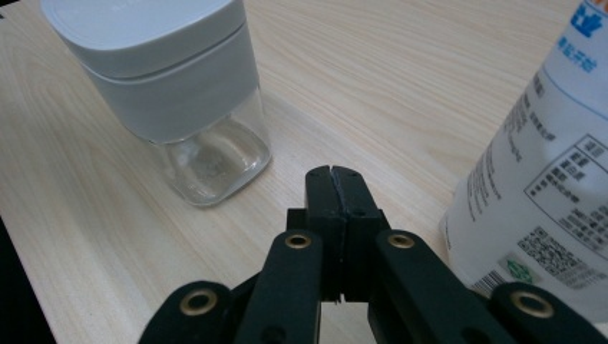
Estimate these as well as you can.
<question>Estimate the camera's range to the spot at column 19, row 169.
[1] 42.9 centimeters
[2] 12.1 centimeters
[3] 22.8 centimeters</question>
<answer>3</answer>
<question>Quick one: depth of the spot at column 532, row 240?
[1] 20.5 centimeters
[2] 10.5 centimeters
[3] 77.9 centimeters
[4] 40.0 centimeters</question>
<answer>2</answer>
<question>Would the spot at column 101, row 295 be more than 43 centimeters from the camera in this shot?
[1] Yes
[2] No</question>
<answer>2</answer>
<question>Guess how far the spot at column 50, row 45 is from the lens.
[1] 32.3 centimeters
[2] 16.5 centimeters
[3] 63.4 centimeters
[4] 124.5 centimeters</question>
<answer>1</answer>
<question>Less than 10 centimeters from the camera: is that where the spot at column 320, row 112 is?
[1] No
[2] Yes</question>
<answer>1</answer>
